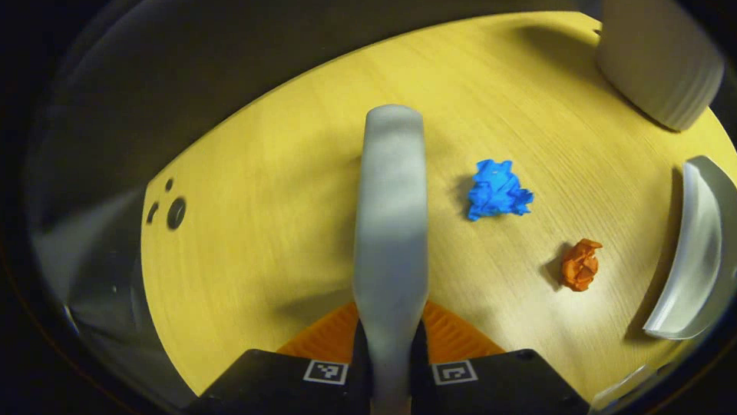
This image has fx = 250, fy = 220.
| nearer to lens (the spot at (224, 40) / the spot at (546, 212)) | spot at (546, 212) |
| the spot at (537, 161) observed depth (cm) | 17 |
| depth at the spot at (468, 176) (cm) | 19 |
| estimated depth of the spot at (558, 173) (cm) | 16 |
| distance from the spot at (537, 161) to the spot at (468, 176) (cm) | 7 |
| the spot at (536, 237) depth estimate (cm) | 15 |
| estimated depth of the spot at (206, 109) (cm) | 28 |
